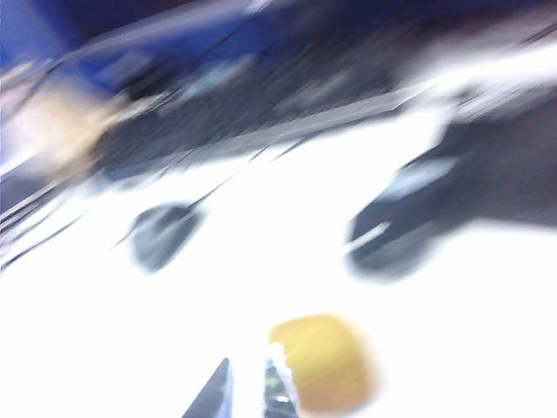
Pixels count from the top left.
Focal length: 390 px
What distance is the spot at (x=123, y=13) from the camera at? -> 49.0 centimeters
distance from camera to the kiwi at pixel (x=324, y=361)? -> 19.6 centimeters
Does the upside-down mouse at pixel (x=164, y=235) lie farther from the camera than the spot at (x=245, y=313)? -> yes
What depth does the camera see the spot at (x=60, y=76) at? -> 55.3 centimeters
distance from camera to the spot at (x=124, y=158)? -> 50.5 centimeters
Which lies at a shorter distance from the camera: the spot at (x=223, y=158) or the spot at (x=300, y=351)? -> the spot at (x=300, y=351)
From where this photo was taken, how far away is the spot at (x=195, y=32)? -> 57.9 centimeters
